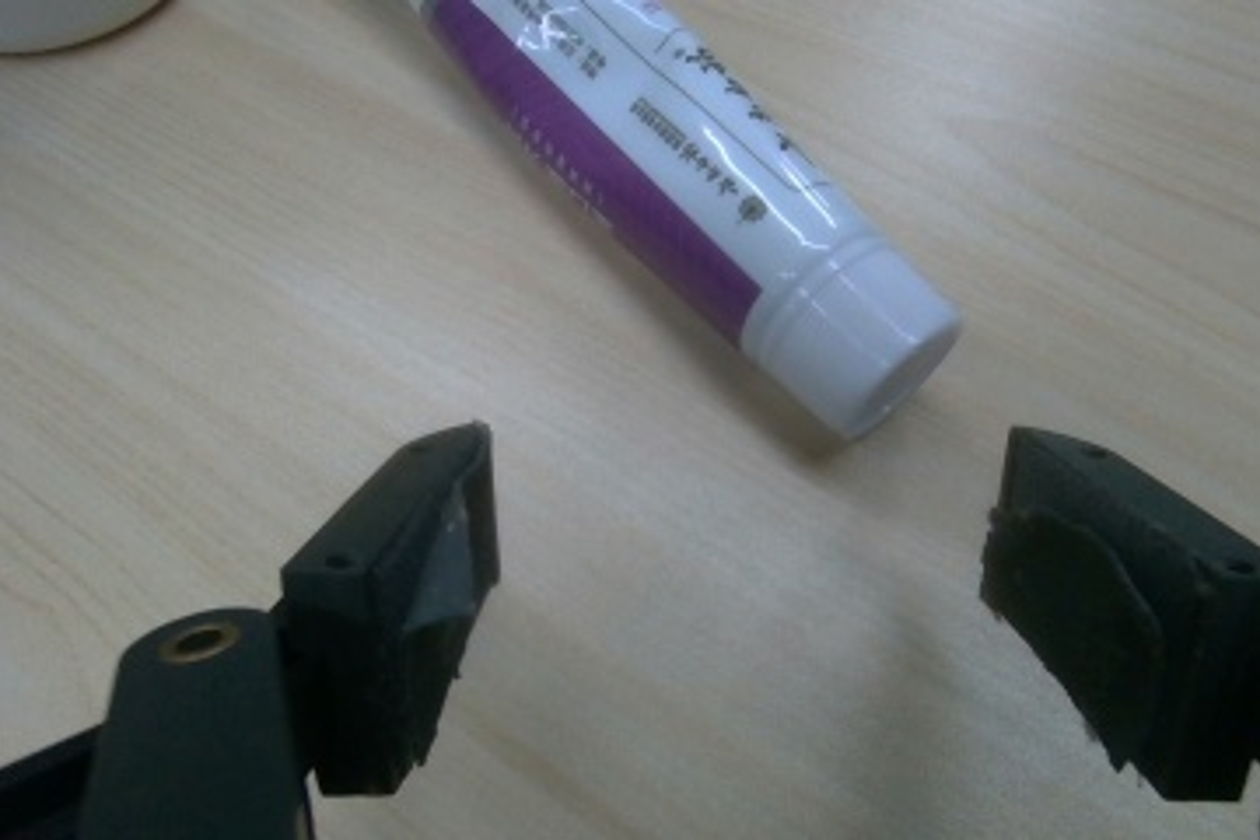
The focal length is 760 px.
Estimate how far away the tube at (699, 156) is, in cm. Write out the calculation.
Physical size ~ 3.3 cm
Edge pixels: (620, 237), (753, 103)
Size in pixels = sqrt((753 - 620)**2 + (237 - 103)**2) = 189 px
Distance from the camera = focal length * physical size / size in pixels = 760 * 3.3 / 189 = 13.3 cm
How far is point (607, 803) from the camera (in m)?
0.111
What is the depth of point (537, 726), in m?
0.115
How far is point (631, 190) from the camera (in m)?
0.134
